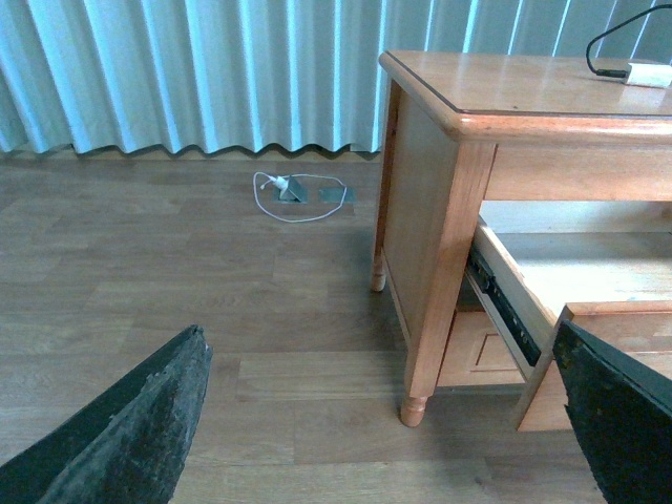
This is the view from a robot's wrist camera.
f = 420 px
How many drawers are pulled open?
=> There is one drawer pulled open.
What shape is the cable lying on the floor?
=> It is curved into a rough, open loop.
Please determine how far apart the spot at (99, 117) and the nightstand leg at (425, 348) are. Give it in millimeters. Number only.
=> 1533
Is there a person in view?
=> No, nobody is visible.
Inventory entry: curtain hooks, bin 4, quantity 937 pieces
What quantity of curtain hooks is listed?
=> The entry lists 937 pieces.
